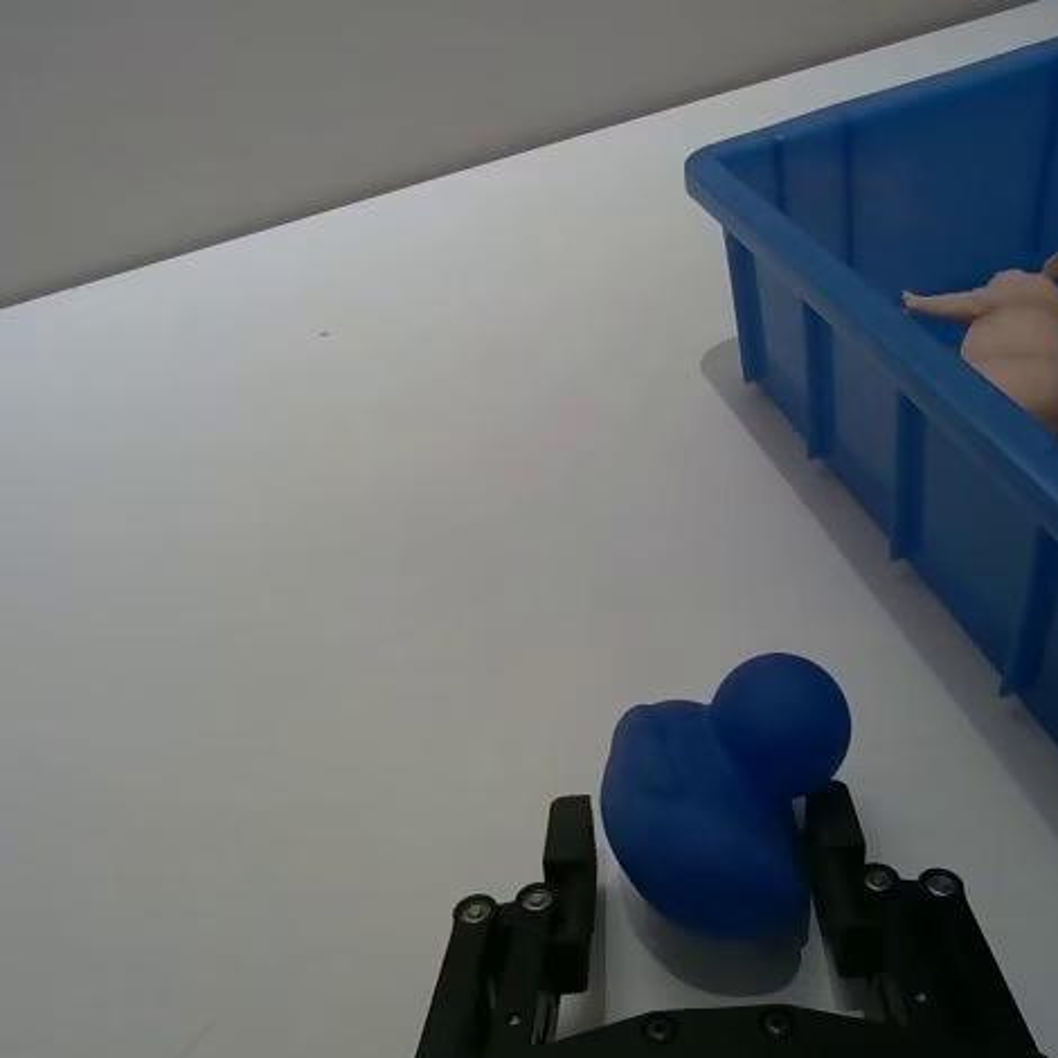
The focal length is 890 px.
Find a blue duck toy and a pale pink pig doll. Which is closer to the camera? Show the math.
Blue duck toy: pixel (705, 782), depth ~ 15.9 cm
Pale pink pig doll: pixel (1020, 320), depth ~ 23.2 cm
Compare the depths: 15.9 < 23.2
Closer: blue duck toy
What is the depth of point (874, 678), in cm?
20.3
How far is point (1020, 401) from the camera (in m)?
0.209
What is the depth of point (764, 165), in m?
0.251
